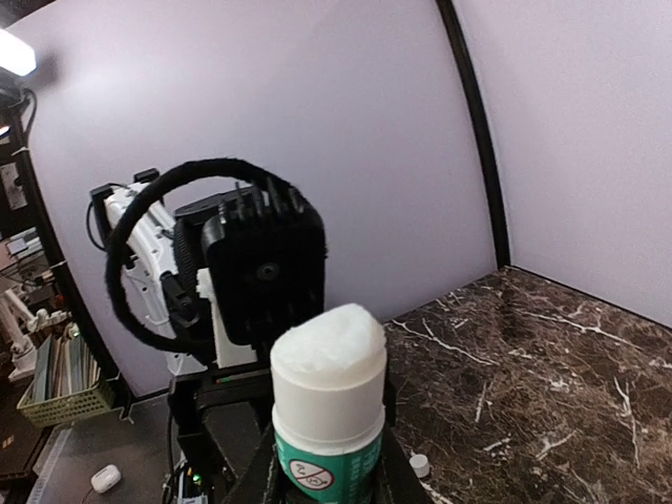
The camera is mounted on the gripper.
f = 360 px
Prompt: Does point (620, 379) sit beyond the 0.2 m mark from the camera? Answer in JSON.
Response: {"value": true}

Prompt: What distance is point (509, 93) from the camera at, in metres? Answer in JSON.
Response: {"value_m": 0.679}

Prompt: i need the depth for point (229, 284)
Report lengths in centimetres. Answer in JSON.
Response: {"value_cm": 10.6}

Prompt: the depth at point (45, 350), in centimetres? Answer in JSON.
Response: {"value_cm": 76.1}

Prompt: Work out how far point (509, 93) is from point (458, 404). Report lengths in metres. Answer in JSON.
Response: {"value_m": 0.649}

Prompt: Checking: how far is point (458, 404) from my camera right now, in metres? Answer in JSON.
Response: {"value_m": 0.486}

